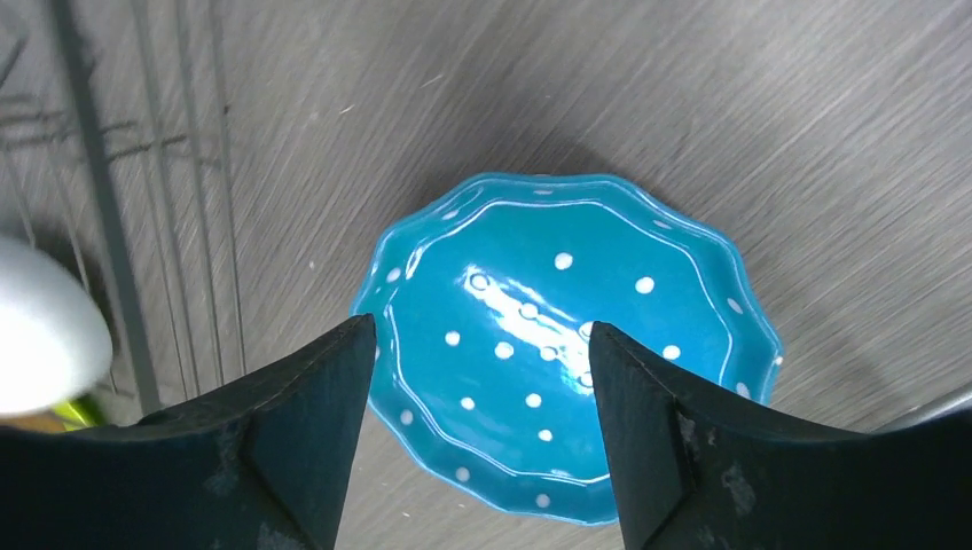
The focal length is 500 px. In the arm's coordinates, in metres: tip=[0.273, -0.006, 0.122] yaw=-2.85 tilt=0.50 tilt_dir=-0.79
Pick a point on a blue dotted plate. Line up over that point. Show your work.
Blue dotted plate: pixel (538, 254)
Where the gripper would land: (526, 241)
Offset right in the picture ≈ 0.005 m
Offset up in the picture ≈ -0.007 m
Picture right, in the arm's axes = (cos(yaw), sin(yaw)) = (cos(-2.85), sin(-2.85)) = (-0.958, -0.287)
Picture up, in the arm's axes = (-sin(yaw), cos(yaw)) = (0.287, -0.958)
Move = offset right × picture right + offset up × picture up = 0.005 × (-0.958, -0.287) + (-0.007) × (0.287, -0.958) = (-0.007, 0.005) m
Goal = tip + move = (0.273, -0.006) + (-0.007, 0.005) = (0.266, -0.001) m
Length of the move = √((-0.007)² + 0.005²) = 0.009 m
Already lined up (within 0.02 m)? 0.009 < 0.02, so yes
